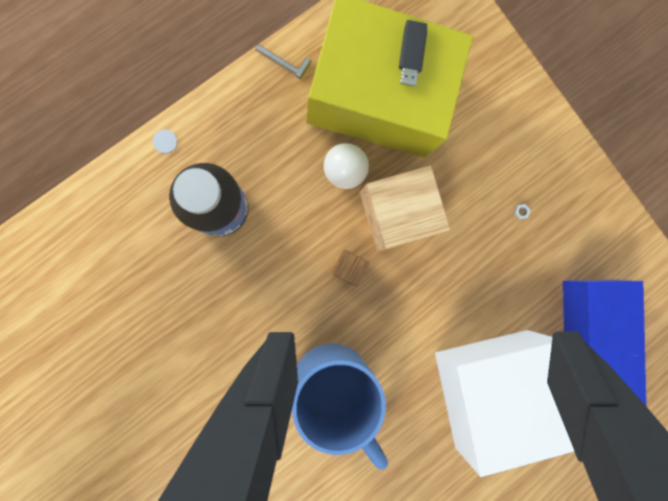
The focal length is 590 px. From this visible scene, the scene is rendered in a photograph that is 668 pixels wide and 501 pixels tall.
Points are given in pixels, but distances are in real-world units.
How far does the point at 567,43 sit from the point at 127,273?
3.514ft

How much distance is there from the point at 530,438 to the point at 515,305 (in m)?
0.130

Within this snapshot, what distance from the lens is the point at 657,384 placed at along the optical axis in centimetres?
56.0

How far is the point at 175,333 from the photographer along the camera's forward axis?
532 millimetres

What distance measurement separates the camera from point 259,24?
1.184 m

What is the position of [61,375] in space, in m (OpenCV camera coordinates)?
(-0.233, 0.107, 0.525)

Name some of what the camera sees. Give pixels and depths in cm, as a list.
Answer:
- bottle [208,199]: 41.3 cm
- box [502,402]: 47.1 cm
- ball [346,166]: 50.6 cm
- block [404,208]: 49.1 cm
- USB stick [412,51]: 45.8 cm
- mug [339,403]: 53.6 cm

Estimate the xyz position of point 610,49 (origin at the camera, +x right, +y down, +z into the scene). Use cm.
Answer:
(59.1, -43.0, 123.1)

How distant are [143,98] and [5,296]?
727 mm

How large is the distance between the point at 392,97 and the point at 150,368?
31.2 centimetres

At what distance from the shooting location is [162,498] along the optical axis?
0.419ft

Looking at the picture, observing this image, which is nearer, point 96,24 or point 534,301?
point 534,301

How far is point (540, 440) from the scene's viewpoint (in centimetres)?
47.2

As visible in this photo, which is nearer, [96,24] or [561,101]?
[561,101]

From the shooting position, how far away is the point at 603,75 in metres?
1.228

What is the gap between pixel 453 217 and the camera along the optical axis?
0.551 meters

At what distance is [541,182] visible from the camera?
557 mm
